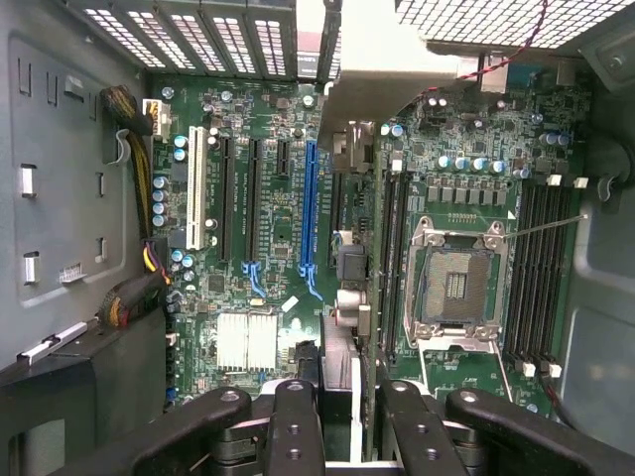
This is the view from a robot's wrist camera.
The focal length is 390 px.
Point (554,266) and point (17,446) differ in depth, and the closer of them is point (17,446).
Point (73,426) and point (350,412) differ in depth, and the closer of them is point (350,412).
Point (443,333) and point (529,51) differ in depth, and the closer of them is point (529,51).
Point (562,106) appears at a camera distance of 29 centimeters.
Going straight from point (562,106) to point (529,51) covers 6 centimeters.
